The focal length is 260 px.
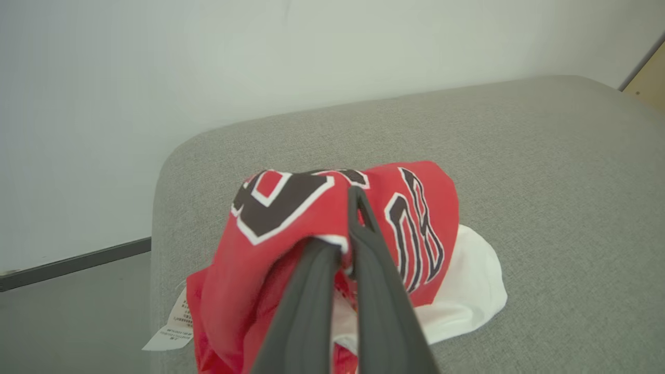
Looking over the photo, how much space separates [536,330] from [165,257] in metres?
0.351

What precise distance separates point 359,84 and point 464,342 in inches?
15.77

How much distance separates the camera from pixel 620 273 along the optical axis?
10.28 inches

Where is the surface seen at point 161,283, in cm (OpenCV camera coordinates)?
(-15.9, 9.3, 23.3)

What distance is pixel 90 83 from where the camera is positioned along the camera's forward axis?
0.327 meters

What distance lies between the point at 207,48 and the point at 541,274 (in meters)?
0.477

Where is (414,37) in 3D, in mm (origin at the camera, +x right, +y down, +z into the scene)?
(133, -239, 420)

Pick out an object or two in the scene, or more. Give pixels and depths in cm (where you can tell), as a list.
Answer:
- numbered jersey (290, 208)
- sofa (545, 181): 32.9 cm

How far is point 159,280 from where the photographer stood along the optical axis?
0.775 ft

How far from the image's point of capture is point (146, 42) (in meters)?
0.313

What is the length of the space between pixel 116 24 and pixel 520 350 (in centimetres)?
53.5

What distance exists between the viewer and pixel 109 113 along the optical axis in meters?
0.365

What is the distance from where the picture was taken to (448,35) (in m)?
0.433

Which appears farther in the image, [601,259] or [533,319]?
[601,259]

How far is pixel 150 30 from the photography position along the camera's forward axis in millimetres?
306

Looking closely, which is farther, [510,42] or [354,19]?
[510,42]

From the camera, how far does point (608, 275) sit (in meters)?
0.259
